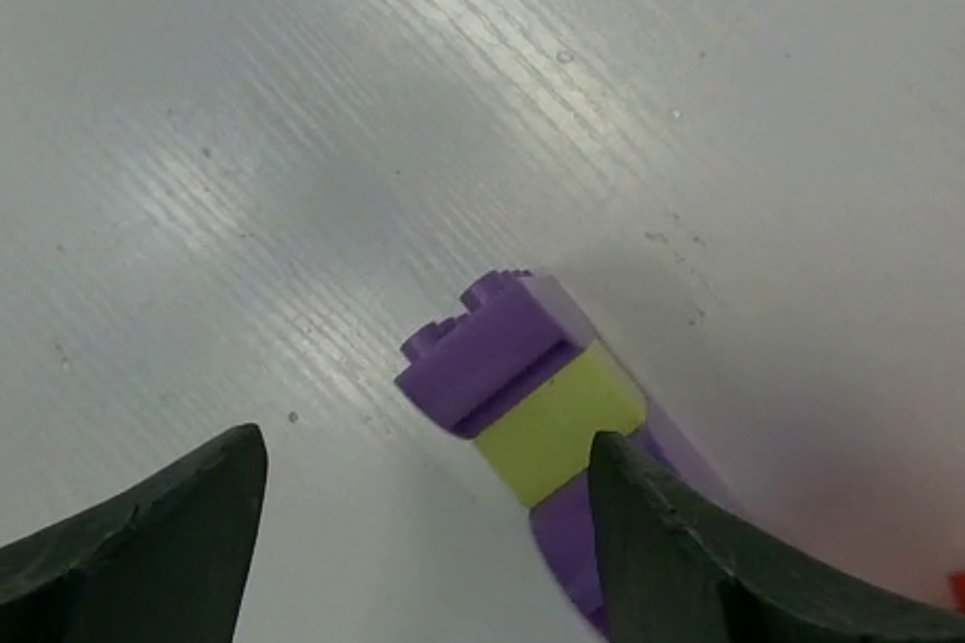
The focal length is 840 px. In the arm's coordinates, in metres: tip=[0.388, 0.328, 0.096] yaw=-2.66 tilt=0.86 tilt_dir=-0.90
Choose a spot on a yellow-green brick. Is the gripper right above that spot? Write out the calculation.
Yellow-green brick: at (536, 445)
Spot straight below the gripper: (434, 441)
Error right in the picture: about 0.019 m
Error up in the picture: about -0.001 m
Picture right, in the arm's axes = (cos(yaw), sin(yaw)) = (cos(-2.66), sin(-2.66)) = (-0.886, -0.463)
Picture up, in the arm's axes = (-sin(yaw), cos(yaw)) = (0.463, -0.886)
Move = error right * picture right + error up * picture up = 0.019 * (-0.886, -0.463) + (-0.001) * (0.463, -0.886) = (-0.017, -0.008) m
Target = tip + move = (0.388, 0.328) + (-0.017, -0.008) = (0.371, 0.320) m
Length of the move = sqrt((-0.017)^2 + (-0.008)^2) = 0.019 m
Lined up (within 0.02 m)? 0.019 < 0.02, so yes
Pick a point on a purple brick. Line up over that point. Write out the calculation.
Purple brick: at (475, 360)
Spot straight below the gripper: (434, 441)
Error right in the picture: about 0.008 m
Error up in the picture: about 0.015 m
Picture right, in the arm's axes = (cos(yaw), sin(yaw)) = (cos(-2.66), sin(-2.66)) = (-0.886, -0.463)
Picture up, in the arm's axes = (-sin(yaw), cos(yaw)) = (0.463, -0.886)
Move = error right * picture right + error up * picture up = 0.008 * (-0.886, -0.463) + 0.015 * (0.463, -0.886) = (0.000, -0.017) m
Target = tip + move = (0.388, 0.328) + (0.000, -0.017) = (0.388, 0.311) m
Length of the move = sqrt(0.000^2 + (-0.017)^2) = 0.017 m
Lined up before the move (within 0.02 m)? 0.017 < 0.02, so yes
